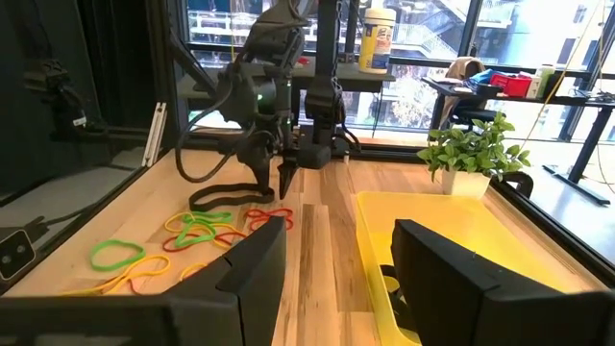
The spot at x=268, y=234 appears at a camera distance of 88 mm.
The z-distance from the camera to the spot at x=309, y=262 is 408 mm.
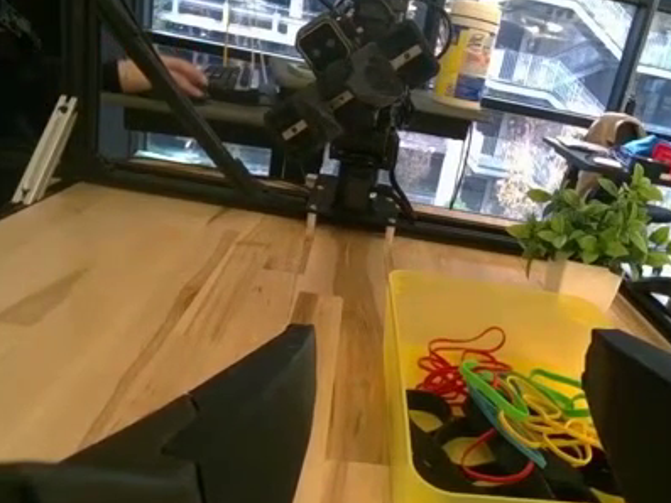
The spot at x=78, y=265 appears at a camera distance of 538 mm.
The z-distance from the camera to the spot at x=70, y=446 is 323 mm.
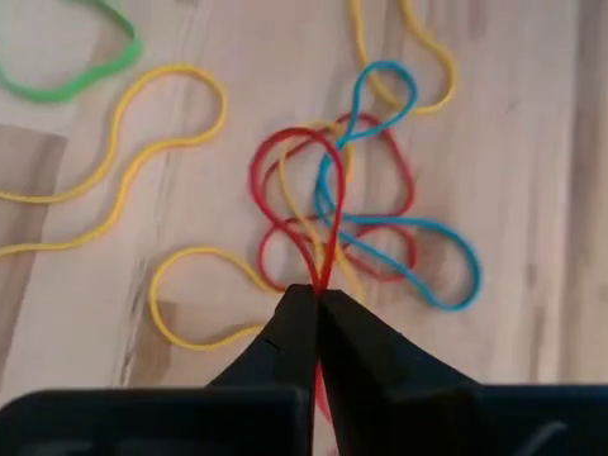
The spot at x=547, y=310 appears at a camera distance of 183 mm.
The z-distance from the camera to the spot at x=29, y=417 is 34 mm.
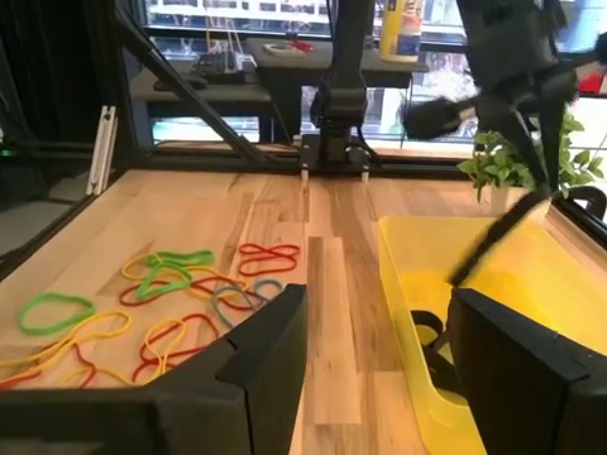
The spot at x=512, y=287 appears at a camera distance of 443 mm.
The z-distance from the camera to the spot at x=210, y=81 is 1107 mm.
